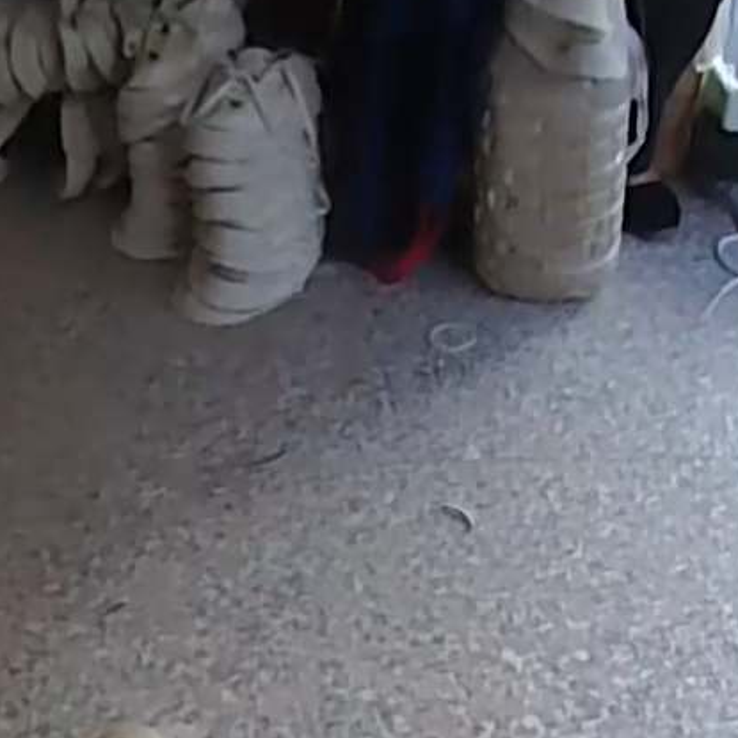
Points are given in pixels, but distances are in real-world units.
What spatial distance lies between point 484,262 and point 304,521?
444 millimetres

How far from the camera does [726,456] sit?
1208mm

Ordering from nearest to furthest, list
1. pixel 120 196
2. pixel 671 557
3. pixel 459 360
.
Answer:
pixel 671 557, pixel 459 360, pixel 120 196

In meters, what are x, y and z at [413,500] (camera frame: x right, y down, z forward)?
(0.045, 0.132, 1.172)

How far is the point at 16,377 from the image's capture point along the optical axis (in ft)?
4.432

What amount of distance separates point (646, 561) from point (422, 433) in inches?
11.05

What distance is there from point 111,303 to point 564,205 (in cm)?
56.4

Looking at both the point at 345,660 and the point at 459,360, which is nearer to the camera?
the point at 345,660

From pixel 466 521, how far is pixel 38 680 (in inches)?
16.33

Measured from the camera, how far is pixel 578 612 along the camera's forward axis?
3.451 ft

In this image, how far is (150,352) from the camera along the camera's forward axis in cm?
138.1

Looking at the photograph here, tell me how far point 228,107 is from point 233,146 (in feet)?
0.209

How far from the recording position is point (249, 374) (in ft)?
4.401

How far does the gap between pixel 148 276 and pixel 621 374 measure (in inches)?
23.79

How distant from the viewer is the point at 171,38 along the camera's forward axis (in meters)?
1.552

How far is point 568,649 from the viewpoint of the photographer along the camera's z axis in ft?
3.342

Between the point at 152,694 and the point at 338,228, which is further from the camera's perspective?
the point at 338,228

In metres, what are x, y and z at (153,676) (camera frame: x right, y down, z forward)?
(-0.184, 0.264, 1.014)

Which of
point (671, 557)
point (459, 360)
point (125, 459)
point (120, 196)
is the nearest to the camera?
point (671, 557)

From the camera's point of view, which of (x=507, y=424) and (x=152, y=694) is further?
(x=507, y=424)

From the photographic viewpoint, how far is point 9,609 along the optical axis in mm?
1078

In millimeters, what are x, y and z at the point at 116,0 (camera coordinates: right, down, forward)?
(-341, -499, 1628)

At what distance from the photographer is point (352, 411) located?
4.212 feet
